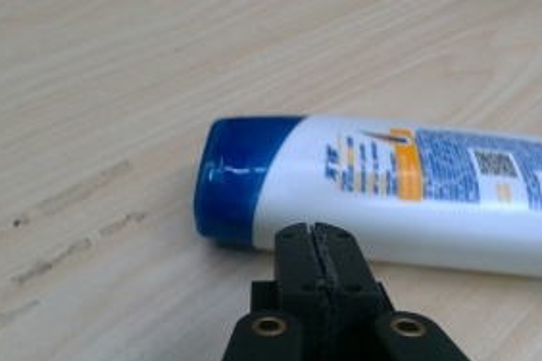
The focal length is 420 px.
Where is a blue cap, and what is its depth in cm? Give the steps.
Pixel: (245, 139)
Edge pixels: (211, 236), (258, 118)
Size in the image = sqrt((258 - 211)^2 + (236 - 118)^2) = 127 px
Real size: about 4.5 cm
Distance = focal length * real size / size in the image = 420 * 4.5 / 127 = 14.9 cm
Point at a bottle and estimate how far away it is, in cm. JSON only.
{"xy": [456, 198], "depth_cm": 13.5}
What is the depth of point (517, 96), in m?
0.212
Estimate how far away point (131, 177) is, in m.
0.176
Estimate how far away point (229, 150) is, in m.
0.140
